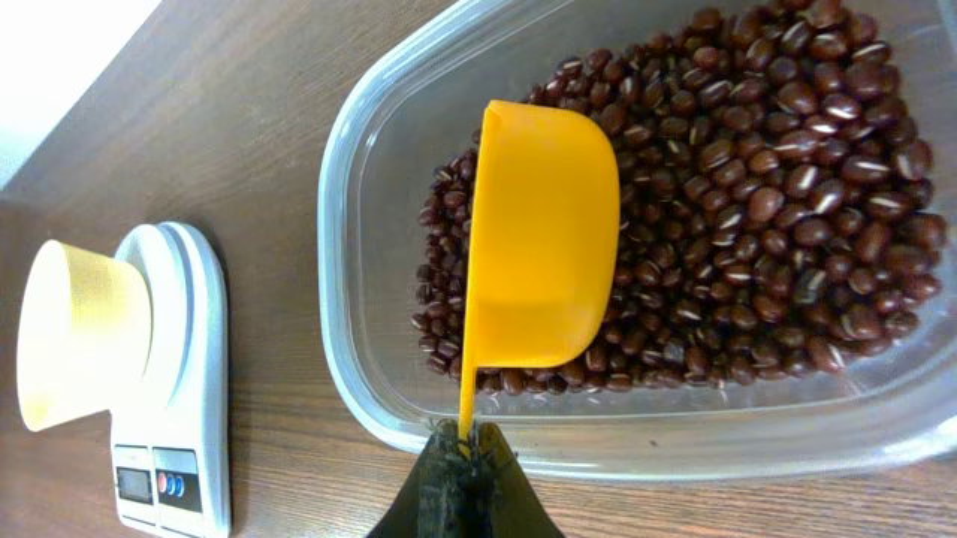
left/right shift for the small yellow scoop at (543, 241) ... right by 1.5 centimetres
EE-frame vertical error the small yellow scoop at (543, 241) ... up by 3.1 centimetres
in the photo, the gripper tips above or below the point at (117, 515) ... above
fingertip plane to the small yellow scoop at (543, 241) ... 3.0 centimetres
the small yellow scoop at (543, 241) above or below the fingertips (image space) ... above
